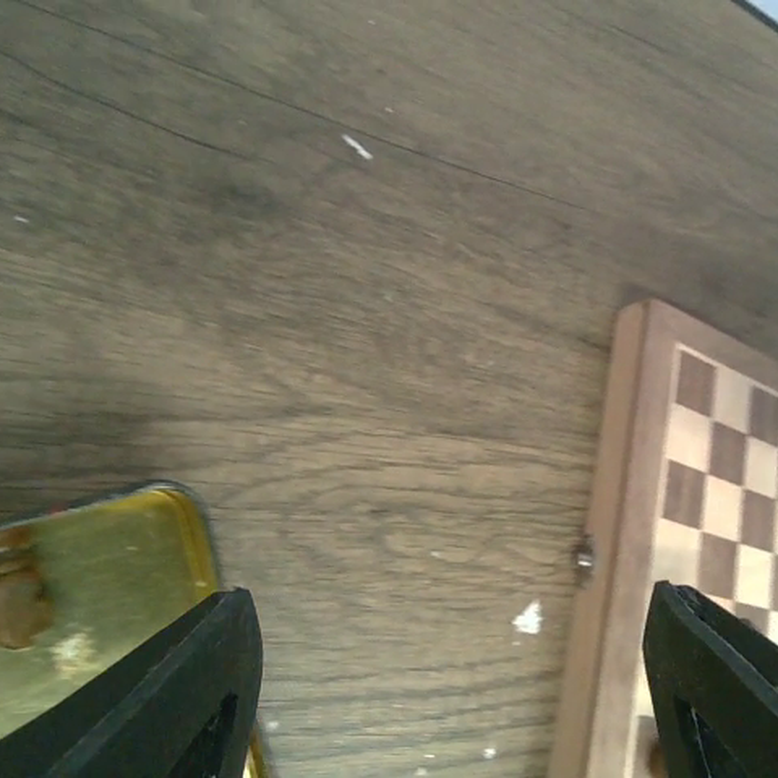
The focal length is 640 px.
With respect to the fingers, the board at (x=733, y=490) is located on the right.
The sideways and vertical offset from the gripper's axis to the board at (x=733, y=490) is 15.4 centimetres to the right and 12.2 centimetres down.
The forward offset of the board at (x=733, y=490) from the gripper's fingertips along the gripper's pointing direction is 22.1 centimetres.
